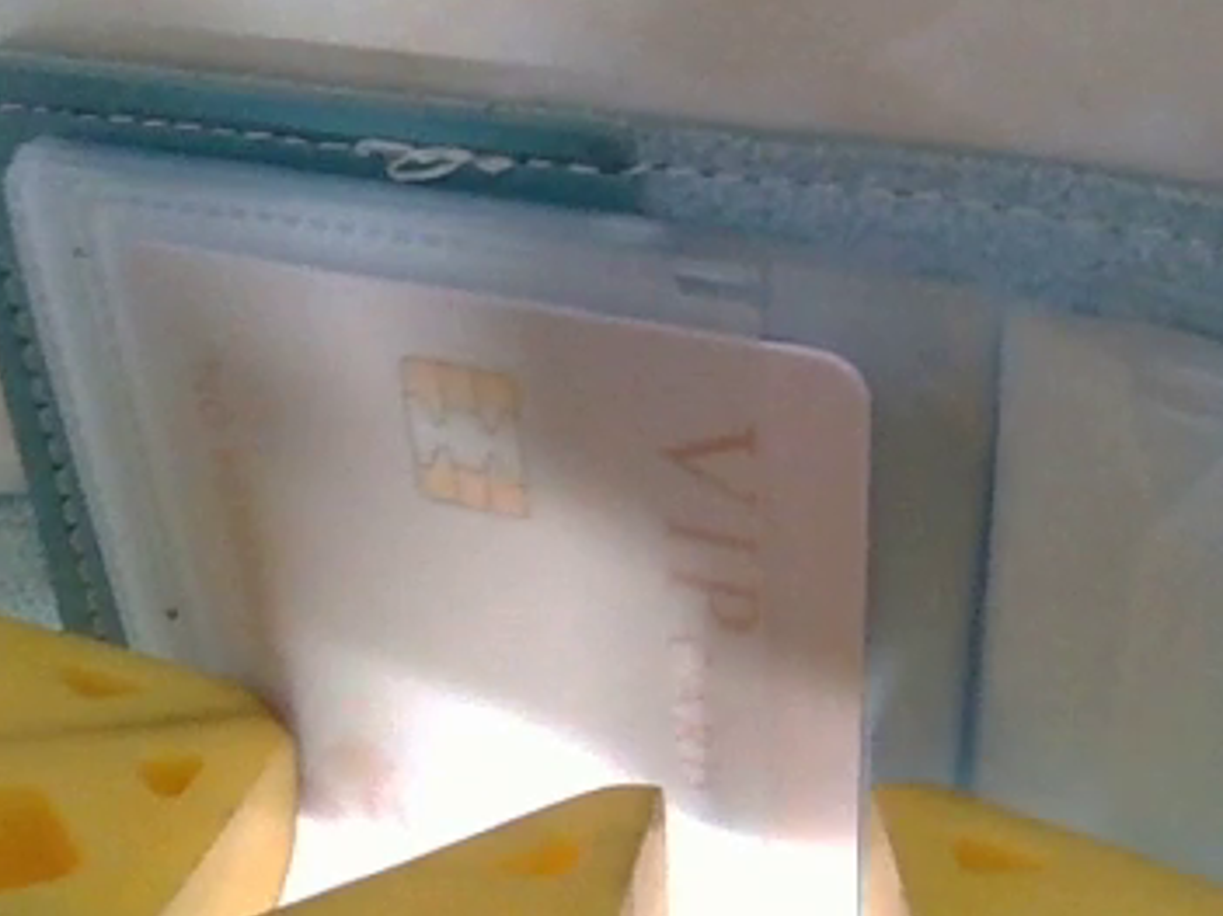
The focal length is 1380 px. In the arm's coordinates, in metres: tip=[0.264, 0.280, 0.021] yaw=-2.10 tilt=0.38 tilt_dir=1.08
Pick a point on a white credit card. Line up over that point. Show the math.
White credit card: at (531, 559)
Where the gripper would land: (784, 819)
Error right in the image ≈ -0.018 m
Error up in the image ≈ 0.017 m
Image right, in the arm's axes = (cos(yaw), sin(yaw)) = (cos(-2.10), sin(-2.10)) = (-0.505, -0.863)
Image up, in the arm's axes = (-sin(yaw), cos(yaw)) = (0.863, -0.505)
Move = error right · image right + error up · image up = -0.018 · (-0.505, -0.863) + 0.017 · (0.863, -0.505) = (0.024, 0.007) m
Goal = tip + move = (0.264, 0.280) + (0.024, 0.007) = (0.288, 0.287) m
Length of the move = √(0.024² + 0.007²) = 0.025 m
Lined up already (within 0.02 m)? 0.025 ≥ 0.02, so no
